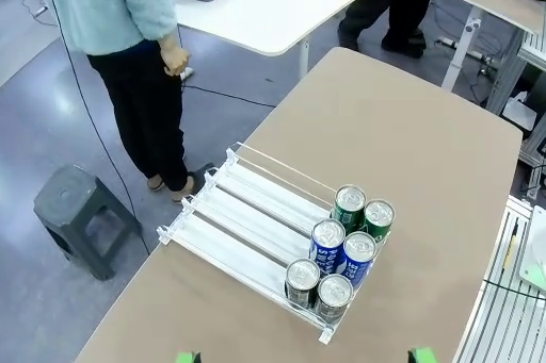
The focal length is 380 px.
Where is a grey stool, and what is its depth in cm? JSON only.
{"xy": [82, 219], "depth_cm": 131.2}
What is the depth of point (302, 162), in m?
0.82
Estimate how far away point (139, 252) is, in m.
1.67
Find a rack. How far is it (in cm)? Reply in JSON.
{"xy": [243, 210], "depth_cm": 75.7}
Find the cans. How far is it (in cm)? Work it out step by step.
Pixel: (344, 251)
Edges: (342, 251), (369, 265)
Apparent size = √((369 - 342)² + (265 - 251)²) = 30 px
Real size ≈ 4.6 cm
Distance = focal length · real size / apparent size = 380 · 4.6 / 30 = 58.3 cm
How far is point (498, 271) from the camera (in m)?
0.88
